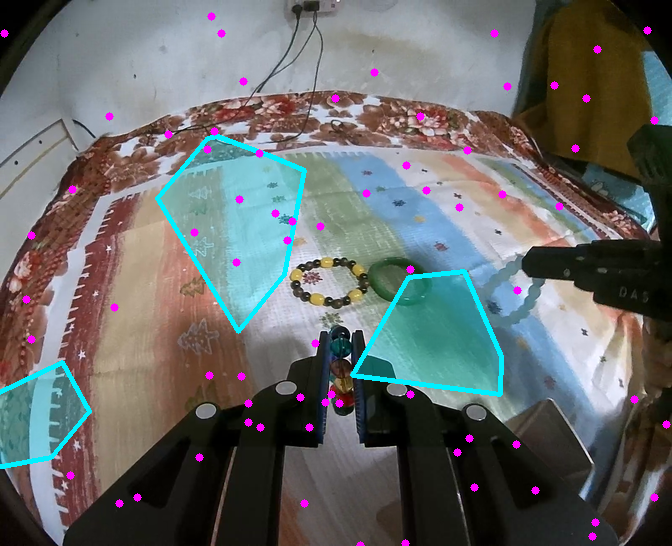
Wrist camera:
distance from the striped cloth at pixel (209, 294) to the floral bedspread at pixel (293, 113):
0.709 metres
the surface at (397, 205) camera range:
0.411 metres
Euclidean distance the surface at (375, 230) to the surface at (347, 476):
0.301 metres
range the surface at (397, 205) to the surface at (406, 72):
0.820 metres
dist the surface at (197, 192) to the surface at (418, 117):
0.778 metres
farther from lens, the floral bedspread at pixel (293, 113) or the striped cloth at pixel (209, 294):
the floral bedspread
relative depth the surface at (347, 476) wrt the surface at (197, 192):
-0.244 metres
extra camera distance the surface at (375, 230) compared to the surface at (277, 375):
0.152 metres
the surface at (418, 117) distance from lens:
0.766 metres
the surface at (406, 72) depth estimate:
0.780 metres
